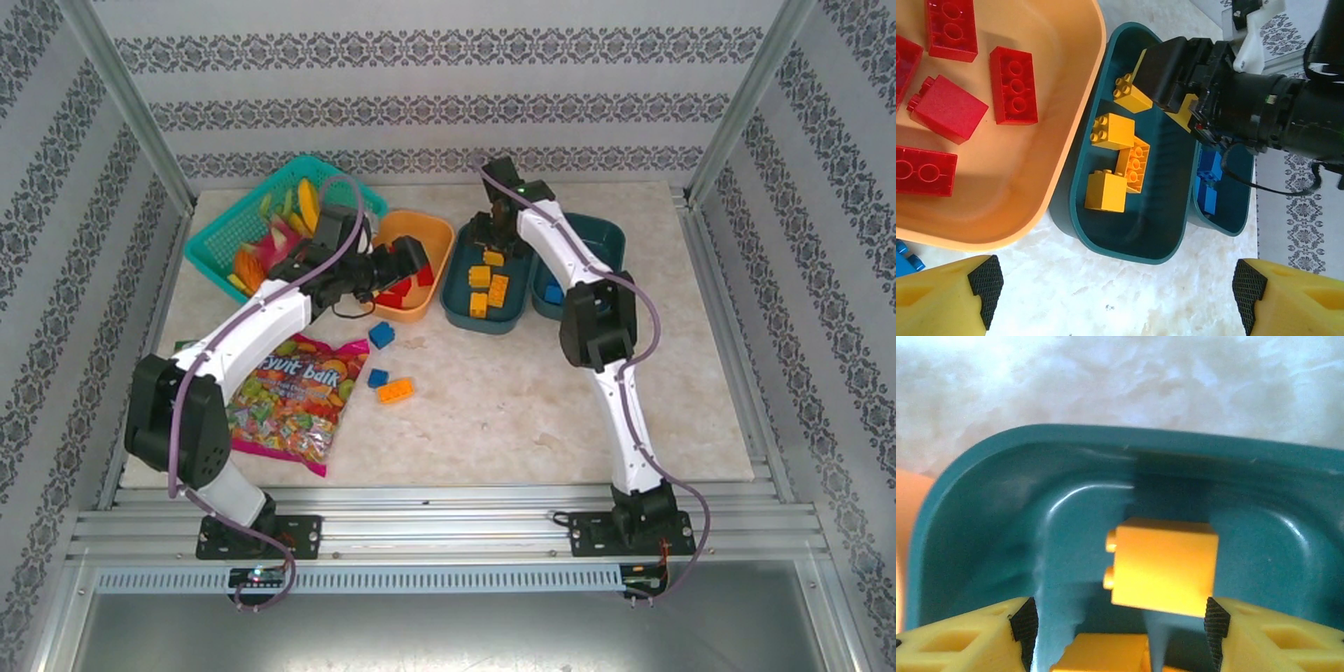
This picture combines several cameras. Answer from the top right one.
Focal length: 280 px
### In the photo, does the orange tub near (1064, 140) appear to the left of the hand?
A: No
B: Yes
B

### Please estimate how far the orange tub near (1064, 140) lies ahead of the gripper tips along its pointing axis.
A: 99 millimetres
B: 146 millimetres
B

